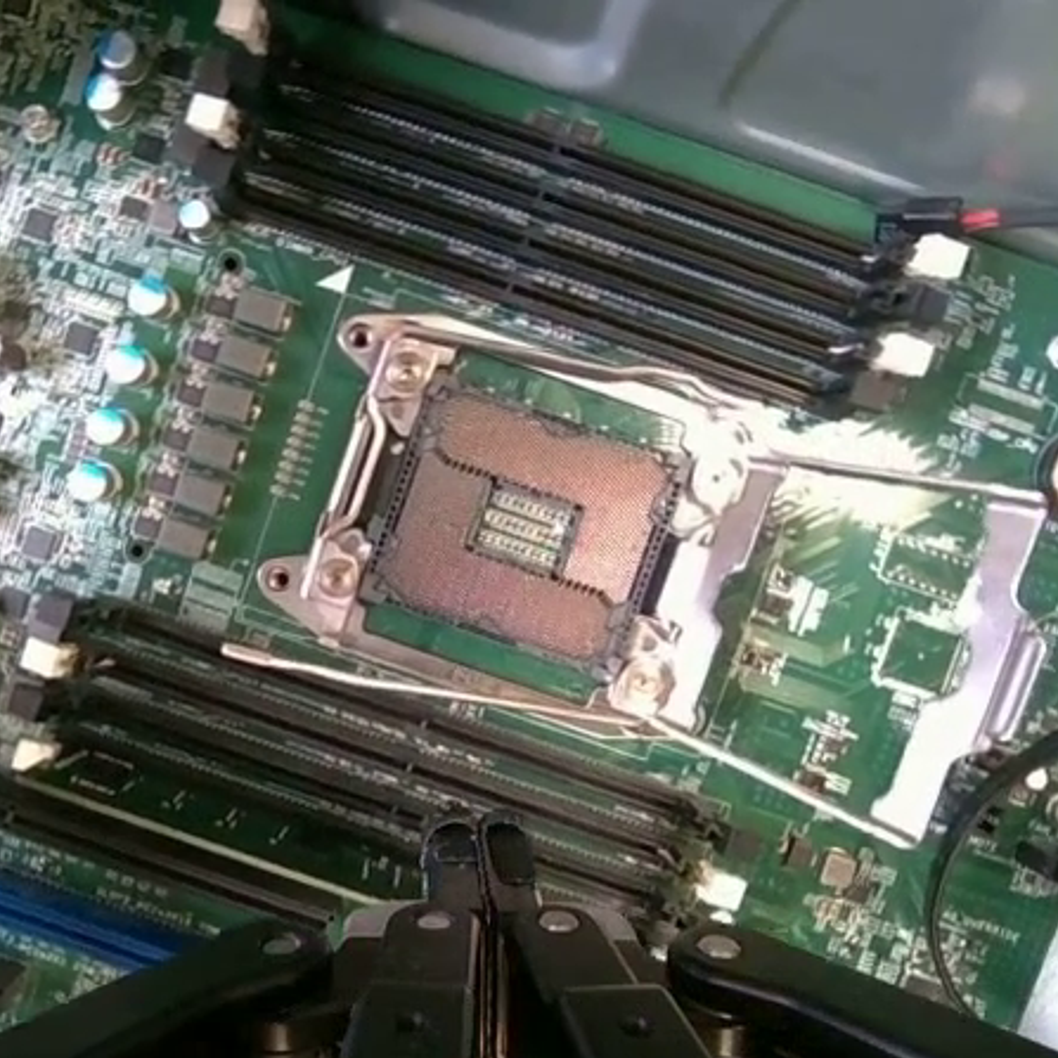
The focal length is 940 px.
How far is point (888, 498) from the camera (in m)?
0.204
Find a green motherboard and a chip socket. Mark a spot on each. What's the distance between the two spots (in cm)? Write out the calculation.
Green motherboard: at (843, 602), depth ≈ 20.6 cm
Chip socket: at (521, 526), depth ≈ 20.5 cm
Offset across the image ≈ 7.4 cm
Depth offset = 20.6 - 20.5 = 0.1 cm
Straight-line distance = √(offset across the image² + depth offset²) = √(7.4² + 0.1²) = 7.4 cm
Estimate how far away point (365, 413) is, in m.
0.202
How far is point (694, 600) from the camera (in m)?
0.198
